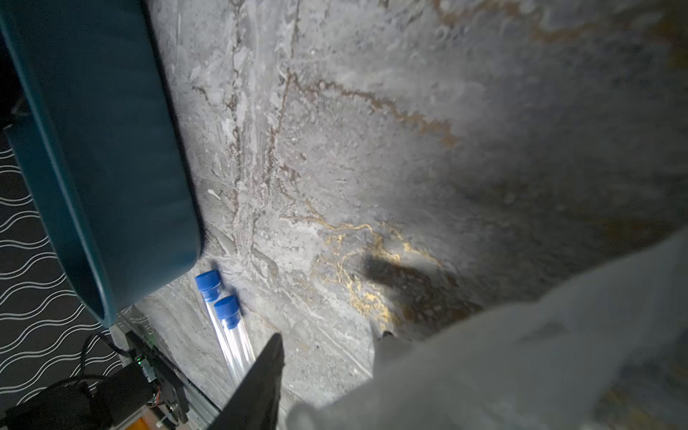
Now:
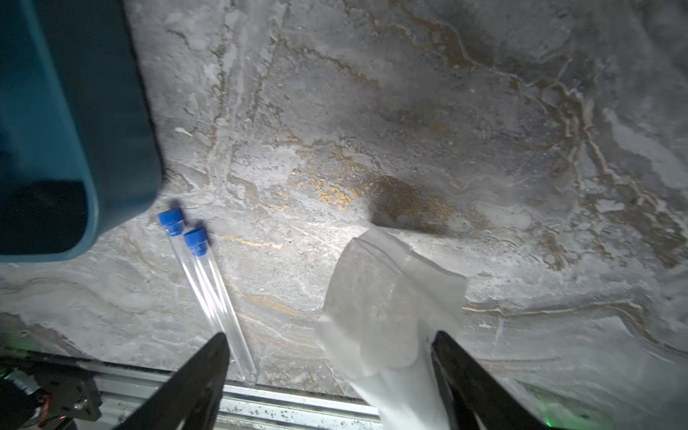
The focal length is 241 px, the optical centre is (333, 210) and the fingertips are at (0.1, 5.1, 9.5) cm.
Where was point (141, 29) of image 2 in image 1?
[176, 90]
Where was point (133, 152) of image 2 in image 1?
[163, 221]
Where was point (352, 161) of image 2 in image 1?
[401, 262]
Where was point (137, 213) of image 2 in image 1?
[185, 271]
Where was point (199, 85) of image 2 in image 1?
[220, 144]
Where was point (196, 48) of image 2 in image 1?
[214, 103]
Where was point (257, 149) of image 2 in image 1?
[275, 222]
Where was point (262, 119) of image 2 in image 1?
[278, 185]
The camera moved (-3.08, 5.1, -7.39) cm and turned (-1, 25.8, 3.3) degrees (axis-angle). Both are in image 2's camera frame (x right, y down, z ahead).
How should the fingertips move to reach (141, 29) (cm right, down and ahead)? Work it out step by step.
Same point in image 1: (176, 90)
Lens distortion: small
Corrected for the turn = (176, 90) rotated by (1, -25.8, -3.3) degrees = (-86, 25)
Shift in x = -86 - 141 = -227 px
Pixels from centre = -86 - 333 = -419 px
Depth = (focal length * move right - pixels from centre * move ahead) / shift = (241 * (-3.08) - (-419) * (-7.39)) / (-227) = (-742.28 - 3096.41) / (-227) = -3838.69 / (-227) = 16.9 cm
Right of the camera ~ -13.5 cm
Down from the camera ~ -11.9 cm
From the fingertips = (right, down, depth) - fingertips = (-13.5, -11.9, 16.9) - (0.1, 5.1, 9.5) = (-13.6, -17.0, 7.4) cm
Between the fingers? no
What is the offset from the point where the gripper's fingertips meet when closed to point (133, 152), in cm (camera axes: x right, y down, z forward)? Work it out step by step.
Same point in image 1: (163, 221)
Lens distortion: small
Corrected for the turn = (163, 221) rotated by (1, -25.8, -3.3) degrees = (-99, 244)
Shift in x = -99 - 133 = -232 px
Pixels from centre = -99 - 333 = -432 px
Depth = (focal length * move right - pixels from centre * move ahead) / shift = (241 * (-3.08) - (-432) * (-7.39)) / (-232) = (-742.28 - 3192.48) / (-232) = -3934.76 / (-232) = 17.0 cm
Right of the camera ~ -14.1 cm
Down from the camera ~ -3.8 cm
From the fingertips = (right, down, depth) - fingertips = (-14.1, -3.8, 17.0) - (0.1, 5.1, 9.5) = (-14.2, -8.9, 7.5) cm
Between the fingers? no
